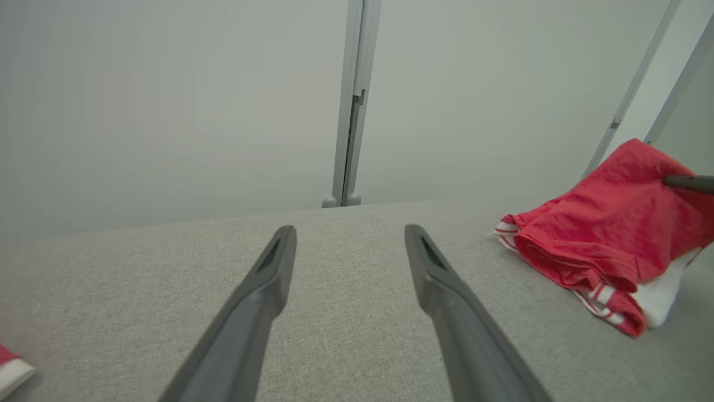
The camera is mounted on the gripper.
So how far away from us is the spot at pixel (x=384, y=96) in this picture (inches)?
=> About 25.1 inches from the camera.
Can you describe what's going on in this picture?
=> Two dark gripper fingers reach forward over a mostly bare grey surface. On the right, a crumpled red cloth with white trim is touched by a dark, rod-like object, and a bit of red and white material shows at the lower left edge. Pale panels with metal posts stand behind.
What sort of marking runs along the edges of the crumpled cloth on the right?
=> White stripes
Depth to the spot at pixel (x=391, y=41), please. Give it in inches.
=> The camera is 22.8 inches from the spot at pixel (x=391, y=41).
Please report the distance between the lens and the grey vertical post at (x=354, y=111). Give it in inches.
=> It's 24.8 inches away.
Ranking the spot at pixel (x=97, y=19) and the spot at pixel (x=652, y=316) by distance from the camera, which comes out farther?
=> The spot at pixel (x=97, y=19) sits farther back.
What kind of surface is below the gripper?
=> It is a flat, grey surface with a fine, fabric-like texture.
